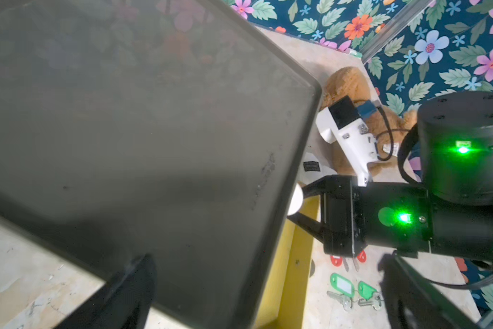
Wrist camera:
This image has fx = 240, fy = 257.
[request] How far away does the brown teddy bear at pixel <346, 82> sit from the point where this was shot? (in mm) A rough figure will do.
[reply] 487mm.
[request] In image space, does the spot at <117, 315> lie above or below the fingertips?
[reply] Below.
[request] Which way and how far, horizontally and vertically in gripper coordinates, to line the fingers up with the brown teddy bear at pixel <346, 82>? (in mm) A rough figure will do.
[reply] Right 151mm / down 49mm.
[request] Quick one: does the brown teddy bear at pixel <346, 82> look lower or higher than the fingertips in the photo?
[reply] Higher.
